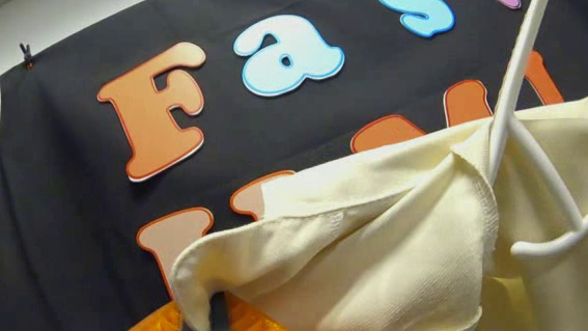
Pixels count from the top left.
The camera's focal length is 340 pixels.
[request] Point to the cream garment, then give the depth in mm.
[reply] (427, 263), 198 millimetres
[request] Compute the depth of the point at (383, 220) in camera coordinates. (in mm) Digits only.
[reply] 199
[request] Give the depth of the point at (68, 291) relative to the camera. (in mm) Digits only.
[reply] 513
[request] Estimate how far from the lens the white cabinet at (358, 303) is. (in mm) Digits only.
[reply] not in view
